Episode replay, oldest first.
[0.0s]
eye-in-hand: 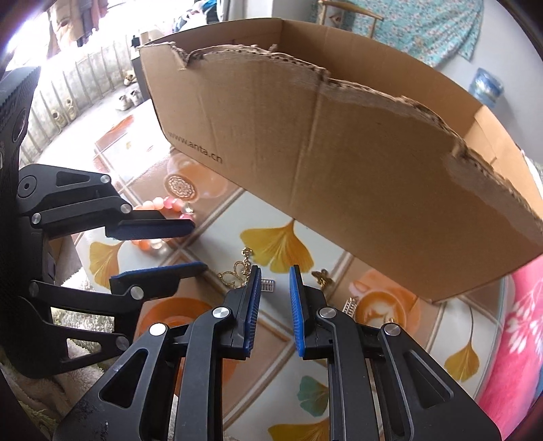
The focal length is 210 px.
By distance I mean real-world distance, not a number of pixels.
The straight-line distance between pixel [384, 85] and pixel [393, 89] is 14 mm.
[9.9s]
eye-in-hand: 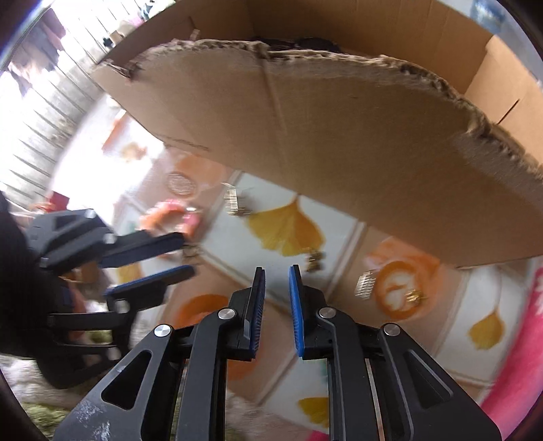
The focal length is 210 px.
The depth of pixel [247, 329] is 70 mm.
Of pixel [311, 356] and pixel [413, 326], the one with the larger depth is pixel [413, 326].
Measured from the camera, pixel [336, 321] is 68 mm away.
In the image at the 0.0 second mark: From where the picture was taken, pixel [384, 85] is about 213 mm away.
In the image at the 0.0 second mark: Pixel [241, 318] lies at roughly 76 mm from the camera.
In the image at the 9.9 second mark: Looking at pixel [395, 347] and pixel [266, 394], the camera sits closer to pixel [395, 347].
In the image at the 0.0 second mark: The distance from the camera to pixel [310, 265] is 161 mm.
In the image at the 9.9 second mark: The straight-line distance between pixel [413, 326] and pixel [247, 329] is 104 mm.
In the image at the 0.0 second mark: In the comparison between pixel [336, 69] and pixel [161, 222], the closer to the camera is pixel [161, 222].
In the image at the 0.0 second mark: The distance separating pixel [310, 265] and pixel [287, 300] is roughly 33 mm.
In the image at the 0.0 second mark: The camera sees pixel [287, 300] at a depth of 150 mm.
